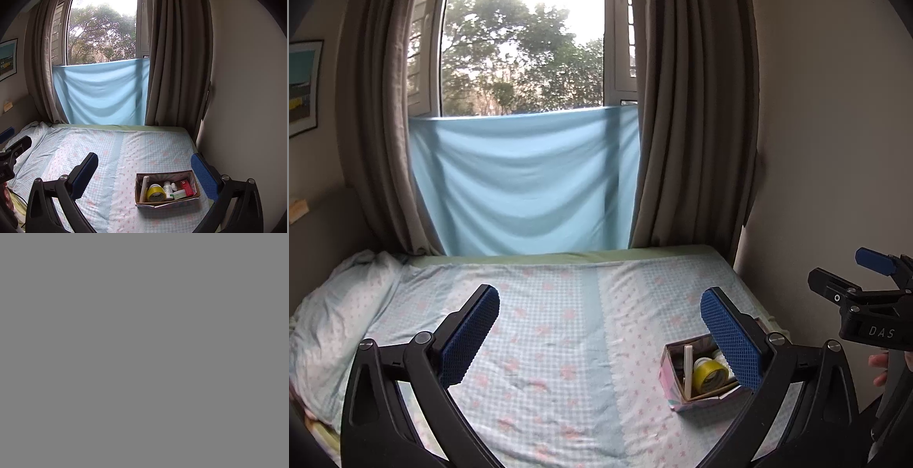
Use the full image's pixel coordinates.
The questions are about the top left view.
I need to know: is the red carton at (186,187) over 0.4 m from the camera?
yes
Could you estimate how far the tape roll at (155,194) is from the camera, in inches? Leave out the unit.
18.4
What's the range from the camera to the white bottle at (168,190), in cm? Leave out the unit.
49.5
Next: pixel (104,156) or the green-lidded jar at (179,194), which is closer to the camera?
green-lidded jar at (179,194)
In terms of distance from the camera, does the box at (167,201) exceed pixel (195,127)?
no
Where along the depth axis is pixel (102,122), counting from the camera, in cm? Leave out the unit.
131.9
